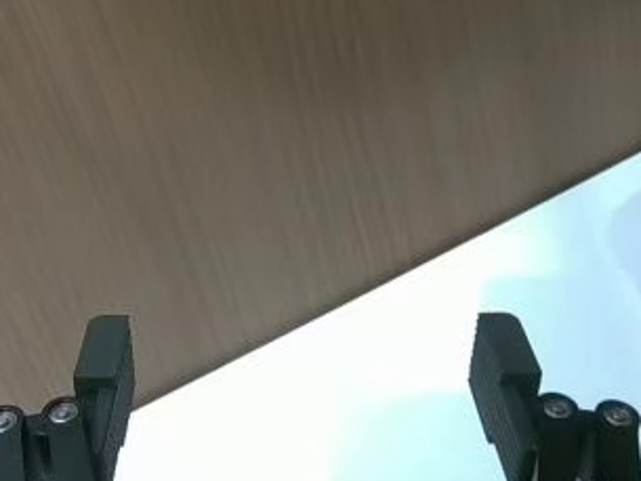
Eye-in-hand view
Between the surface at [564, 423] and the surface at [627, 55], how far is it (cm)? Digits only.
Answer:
39.2
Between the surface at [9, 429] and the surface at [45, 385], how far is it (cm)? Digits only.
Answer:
25.3
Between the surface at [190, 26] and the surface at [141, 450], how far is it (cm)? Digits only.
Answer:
20.0
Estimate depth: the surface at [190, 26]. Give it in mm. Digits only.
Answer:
361
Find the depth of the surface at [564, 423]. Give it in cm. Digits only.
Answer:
15.6
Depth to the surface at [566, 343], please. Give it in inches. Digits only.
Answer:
15.3
